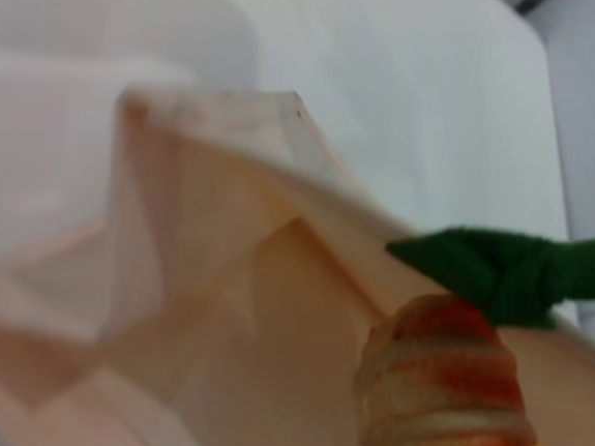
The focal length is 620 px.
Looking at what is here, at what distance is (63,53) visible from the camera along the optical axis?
280 millimetres

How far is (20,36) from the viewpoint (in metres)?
0.270

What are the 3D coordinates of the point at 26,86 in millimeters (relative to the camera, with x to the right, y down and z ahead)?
(-111, -56, 265)

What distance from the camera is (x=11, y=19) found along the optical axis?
0.270 metres

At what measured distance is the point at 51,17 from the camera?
28.1 cm

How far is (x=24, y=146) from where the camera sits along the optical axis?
0.257 meters

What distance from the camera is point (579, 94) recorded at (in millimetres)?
584

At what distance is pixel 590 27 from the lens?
583mm

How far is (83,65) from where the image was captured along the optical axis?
0.284m

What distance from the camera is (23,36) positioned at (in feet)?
0.887
